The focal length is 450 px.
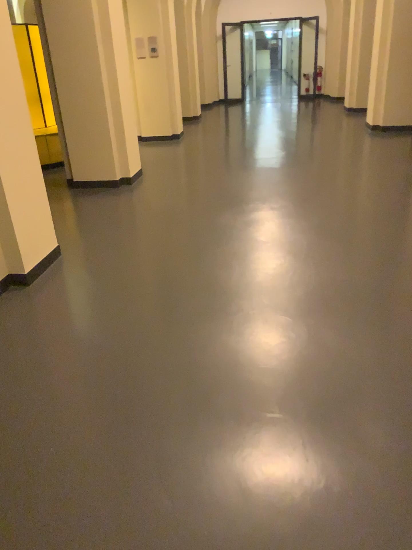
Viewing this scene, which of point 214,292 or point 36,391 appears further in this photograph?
point 214,292

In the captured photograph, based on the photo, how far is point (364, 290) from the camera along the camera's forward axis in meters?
2.82

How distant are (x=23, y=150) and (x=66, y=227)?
4.13 feet

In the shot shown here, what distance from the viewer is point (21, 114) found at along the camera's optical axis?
2.99m

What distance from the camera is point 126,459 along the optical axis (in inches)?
67.5

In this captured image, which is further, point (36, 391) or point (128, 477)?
point (36, 391)

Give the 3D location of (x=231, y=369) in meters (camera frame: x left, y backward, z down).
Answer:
(-0.13, -2.18, 0.48)

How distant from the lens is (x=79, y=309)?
2.83 metres

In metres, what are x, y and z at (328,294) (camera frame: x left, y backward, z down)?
(-0.76, -2.80, 0.16)

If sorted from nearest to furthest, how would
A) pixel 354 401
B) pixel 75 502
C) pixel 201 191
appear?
pixel 75 502, pixel 354 401, pixel 201 191

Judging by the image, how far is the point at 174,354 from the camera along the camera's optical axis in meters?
2.32

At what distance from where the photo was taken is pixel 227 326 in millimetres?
2539

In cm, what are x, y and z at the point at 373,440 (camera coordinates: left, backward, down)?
(-64, -174, 66)

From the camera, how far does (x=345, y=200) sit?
14.8 ft

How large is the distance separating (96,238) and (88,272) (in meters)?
0.71

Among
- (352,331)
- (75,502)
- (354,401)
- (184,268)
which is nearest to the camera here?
(75,502)

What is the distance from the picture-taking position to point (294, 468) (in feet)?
5.37

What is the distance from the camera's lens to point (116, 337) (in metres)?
2.50

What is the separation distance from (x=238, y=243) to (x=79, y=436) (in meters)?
2.15

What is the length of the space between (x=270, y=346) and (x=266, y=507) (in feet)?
3.07

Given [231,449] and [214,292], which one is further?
[214,292]

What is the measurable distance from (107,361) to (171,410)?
520 millimetres

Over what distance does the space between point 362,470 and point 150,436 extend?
809 millimetres
